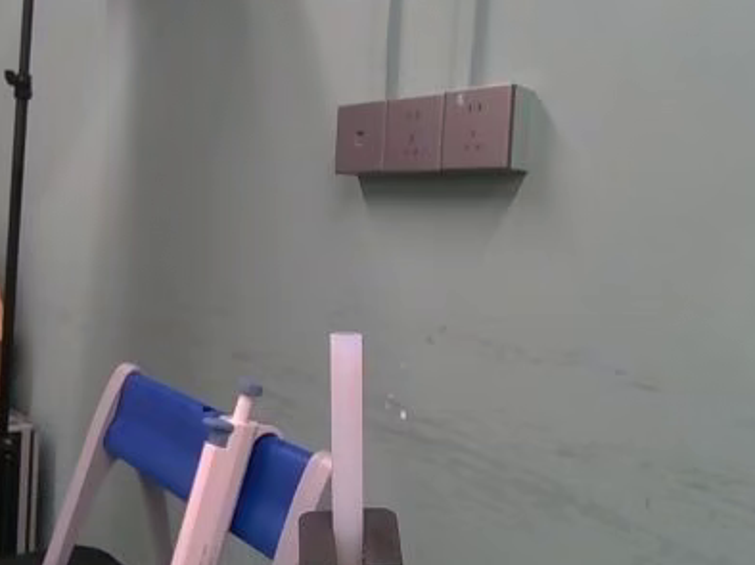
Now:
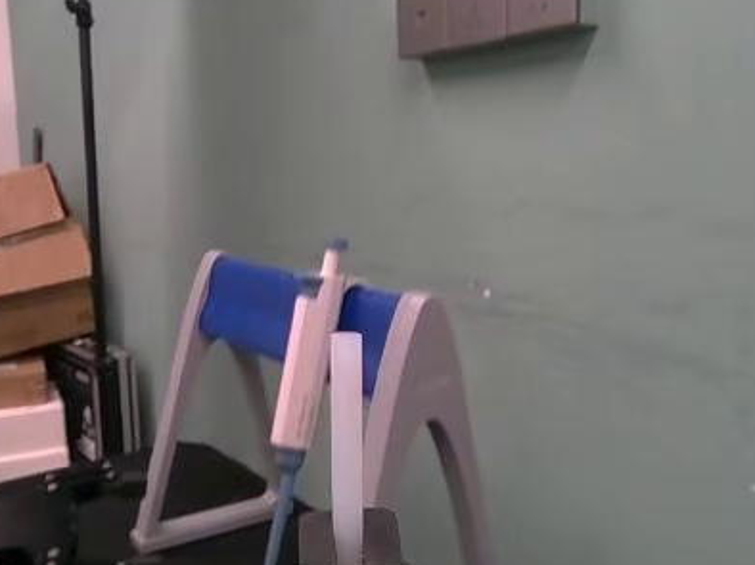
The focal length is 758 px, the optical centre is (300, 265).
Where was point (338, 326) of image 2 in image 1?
[245, 475]
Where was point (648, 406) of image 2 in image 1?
[552, 551]
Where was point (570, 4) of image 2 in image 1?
[502, 149]
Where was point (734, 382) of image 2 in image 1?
[635, 537]
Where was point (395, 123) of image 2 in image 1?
[326, 233]
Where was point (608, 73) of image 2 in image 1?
[533, 218]
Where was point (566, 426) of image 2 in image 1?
[471, 560]
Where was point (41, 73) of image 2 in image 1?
out of view
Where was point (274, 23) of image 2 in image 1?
[217, 116]
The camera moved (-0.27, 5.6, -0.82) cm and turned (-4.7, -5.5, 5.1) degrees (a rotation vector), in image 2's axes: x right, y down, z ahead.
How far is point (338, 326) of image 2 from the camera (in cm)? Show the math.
Match in image 1: (245, 475)
Lens distortion: small
With the camera's turn undone = (245, 475) rotated by (4.7, 5.5, -5.1) degrees = (334, 410)
Disparity in y = 410 − 326 = 84 px
Pixels from centre = 410 − 265 = 145 px
Depth = (focal length × move down − pixels from centre × move ahead) ÷ disparity = (758 × 5.6 − 145 × (-0.82)) ÷ 84 = (4244.8 − (-118.9)) ÷ 84 = 4363.7 ÷ 84 = 51.9 cm
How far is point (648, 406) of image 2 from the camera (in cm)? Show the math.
Match in image 1: (552, 551)
Lens distortion: small
With the camera's turn undone = (552, 551) rotated by (4.7, 5.5, -5.1) degrees = (650, 465)
Disparity in y = 465 − 406 = 59 px
Pixels from centre = 465 − 265 = 200 px
Depth = (focal length × move down − pixels from centre × move ahead) ÷ disparity = (758 × 5.6 − 200 × (-0.82)) ÷ 59 = (4244.8 − (-164)) ÷ 59 = 4408.8 ÷ 59 = 74.7 cm
